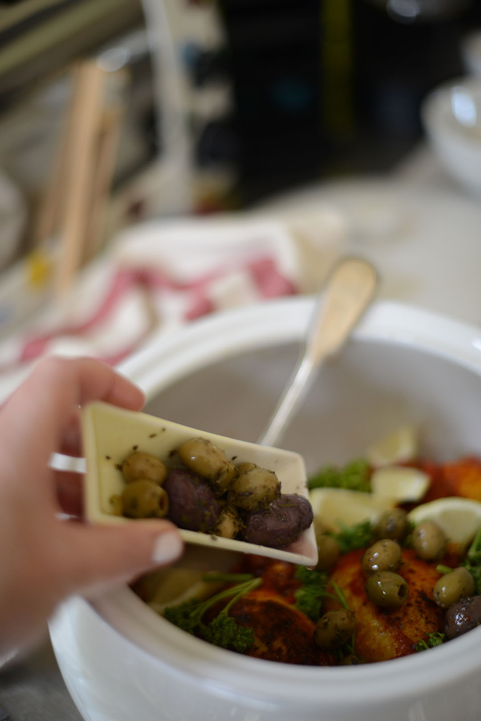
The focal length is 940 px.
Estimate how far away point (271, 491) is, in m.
0.431
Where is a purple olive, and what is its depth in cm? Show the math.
Pixel: (278, 521)
Edges: (244, 538), (311, 506)
Span in pixels = √((311 − 244)² + (538 − 506)²) = 74 px
Actual span ≈ 3.4 cm
Depth = focal length × actual span / span in pixels = 940 × 3.4 / 74 = 43.2 cm
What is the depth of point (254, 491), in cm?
42.9
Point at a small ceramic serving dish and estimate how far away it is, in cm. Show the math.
Pixel: (164, 443)
Edges: (83, 438), (313, 527)
Span in pixels = √((313 − 83)² + (527 − 438)²) = 247 px
Actual span ≈ 10.9 cm
Depth = focal length × actual span / span in pixels = 940 × 10.9 / 247 = 41.5 cm
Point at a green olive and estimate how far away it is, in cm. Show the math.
Pixel: (208, 463)
Edges: (185, 441), (230, 483)
Span in pixels = √((230 − 185)² + (483 − 441)²) = 62 px
Actual span ≈ 2.8 cm
Depth = focal length × actual span / span in pixels = 940 × 2.8 / 62 = 42.5 cm
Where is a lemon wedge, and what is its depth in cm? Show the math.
Pixel: (347, 507)
Edges: (312, 507), (395, 504)
Span in pixels = √((395 − 312)² + (507 − 504)²) = 83 px
Actual span ≈ 4.8 cm
Depth = focal length × actual span / span in pixels = 940 × 4.8 / 83 = 54.4 cm
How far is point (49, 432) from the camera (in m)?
0.388
